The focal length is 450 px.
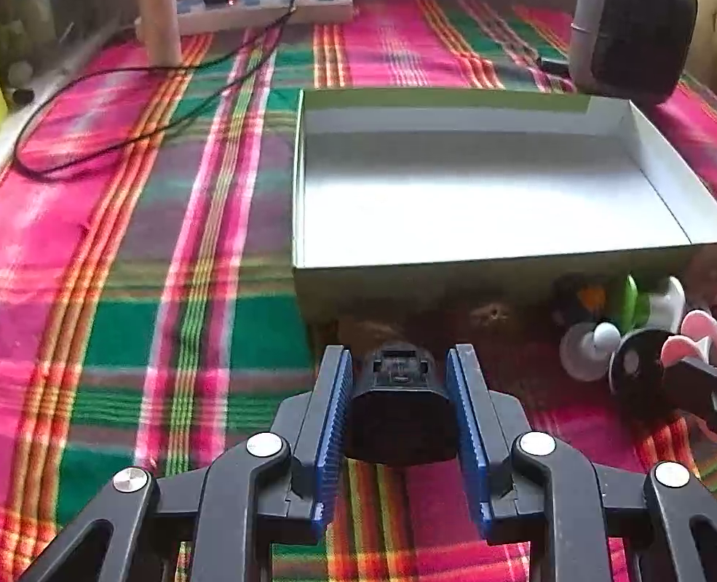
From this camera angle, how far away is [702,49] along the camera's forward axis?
555 millimetres

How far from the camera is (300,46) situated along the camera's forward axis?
380mm

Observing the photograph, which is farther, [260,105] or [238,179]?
[260,105]

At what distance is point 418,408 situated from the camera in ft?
0.35

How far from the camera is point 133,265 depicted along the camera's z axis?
21.7 centimetres

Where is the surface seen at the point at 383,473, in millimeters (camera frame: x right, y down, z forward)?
(8, 69, 158)

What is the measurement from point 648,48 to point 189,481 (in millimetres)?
429

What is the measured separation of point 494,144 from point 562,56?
0.767 ft

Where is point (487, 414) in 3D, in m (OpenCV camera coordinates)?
(0.027, 0.026, 0.090)

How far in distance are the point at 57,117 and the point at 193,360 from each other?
29.6 cm

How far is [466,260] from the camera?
0.17 meters

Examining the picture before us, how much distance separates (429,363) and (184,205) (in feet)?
0.62

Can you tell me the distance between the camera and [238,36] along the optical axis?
406 mm

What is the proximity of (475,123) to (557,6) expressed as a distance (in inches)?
19.22

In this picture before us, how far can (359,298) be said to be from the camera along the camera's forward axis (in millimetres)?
189

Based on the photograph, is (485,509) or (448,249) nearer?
(485,509)

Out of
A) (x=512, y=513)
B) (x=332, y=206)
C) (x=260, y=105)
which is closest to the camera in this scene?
(x=512, y=513)

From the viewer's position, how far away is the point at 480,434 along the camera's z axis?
84mm

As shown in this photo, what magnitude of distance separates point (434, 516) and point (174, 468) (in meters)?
0.10

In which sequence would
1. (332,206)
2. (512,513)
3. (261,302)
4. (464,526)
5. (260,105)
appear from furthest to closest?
1. (260,105)
2. (332,206)
3. (261,302)
4. (464,526)
5. (512,513)

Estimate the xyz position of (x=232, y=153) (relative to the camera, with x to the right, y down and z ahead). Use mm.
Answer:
(-83, -87, 274)

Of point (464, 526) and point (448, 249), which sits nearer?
point (464, 526)

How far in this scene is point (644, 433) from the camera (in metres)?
0.16
